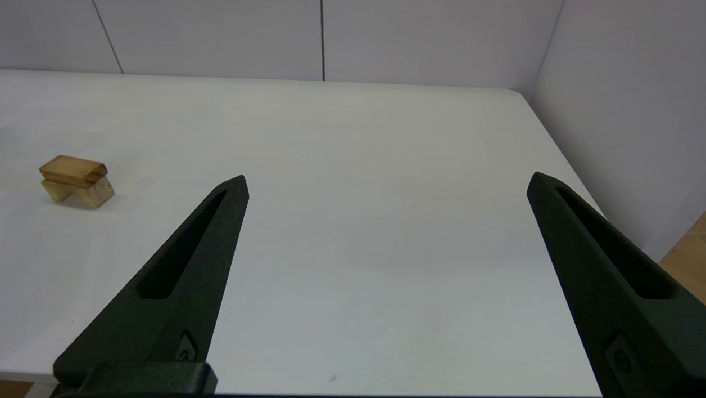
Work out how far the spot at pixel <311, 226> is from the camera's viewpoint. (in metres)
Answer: about 0.36 m
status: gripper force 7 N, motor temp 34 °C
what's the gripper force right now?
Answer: 7 N
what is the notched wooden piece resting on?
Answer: it's resting on the white tabletop.
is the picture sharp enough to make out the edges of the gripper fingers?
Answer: yes, the edges of the fingers are clear enough to see.
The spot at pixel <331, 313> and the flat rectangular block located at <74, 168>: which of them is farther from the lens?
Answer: the flat rectangular block located at <74, 168>
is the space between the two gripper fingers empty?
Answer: yes, there's nothing between the fingers but the bare tabletop.
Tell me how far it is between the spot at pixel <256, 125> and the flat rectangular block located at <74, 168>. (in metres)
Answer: about 0.23 m
